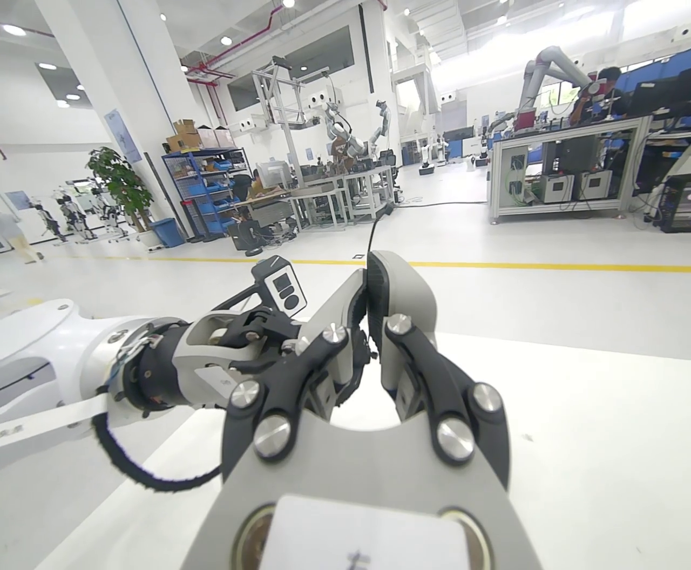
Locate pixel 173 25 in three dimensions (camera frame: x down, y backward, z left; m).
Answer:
(-4.418, -4.374, 3.537)

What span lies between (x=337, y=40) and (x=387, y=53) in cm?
114.3

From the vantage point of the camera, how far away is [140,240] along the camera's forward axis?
4.619 meters

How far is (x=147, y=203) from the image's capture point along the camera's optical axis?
424.0 centimetres

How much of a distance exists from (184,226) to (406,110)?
5.401 metres

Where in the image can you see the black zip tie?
(371,237)

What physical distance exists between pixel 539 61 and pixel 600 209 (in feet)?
5.530

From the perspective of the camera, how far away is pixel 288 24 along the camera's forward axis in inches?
195.27

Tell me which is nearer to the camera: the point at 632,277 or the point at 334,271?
the point at 632,277

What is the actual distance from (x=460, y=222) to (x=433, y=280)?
59.58 inches

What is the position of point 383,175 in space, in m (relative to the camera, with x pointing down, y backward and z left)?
(-1.591, -4.201, -0.302)

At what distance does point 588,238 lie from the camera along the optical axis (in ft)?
7.019

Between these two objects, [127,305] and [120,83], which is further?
[120,83]

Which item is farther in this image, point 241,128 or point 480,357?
point 241,128

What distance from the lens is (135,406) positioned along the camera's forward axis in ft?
0.546

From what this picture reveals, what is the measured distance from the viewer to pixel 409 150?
6049mm

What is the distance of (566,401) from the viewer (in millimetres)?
343

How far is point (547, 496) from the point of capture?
0.850 ft
